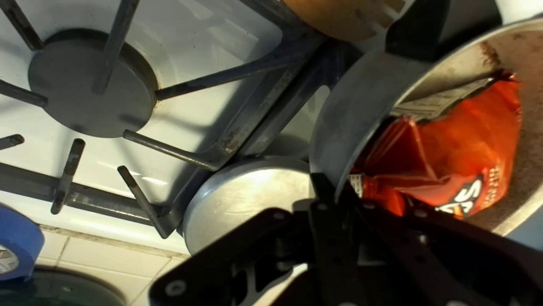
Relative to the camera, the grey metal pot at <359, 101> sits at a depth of 141 mm.
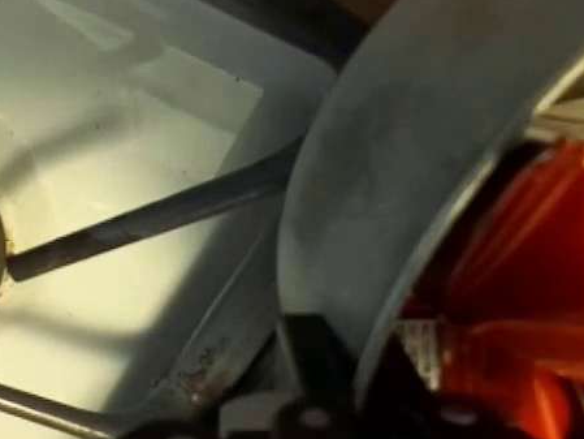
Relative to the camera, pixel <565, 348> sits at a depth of 155 mm.
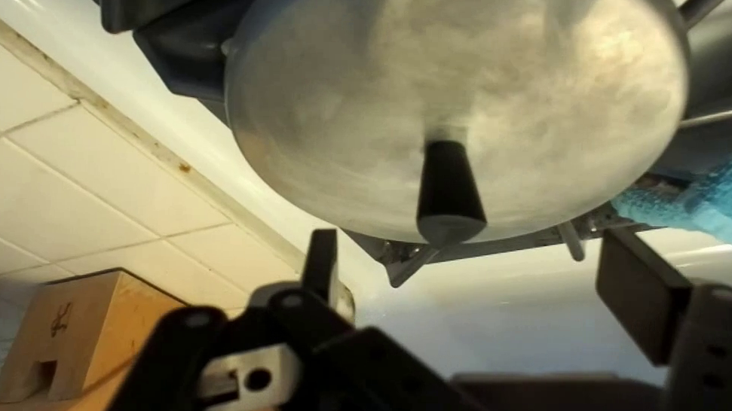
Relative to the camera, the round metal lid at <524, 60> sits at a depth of 158 mm.
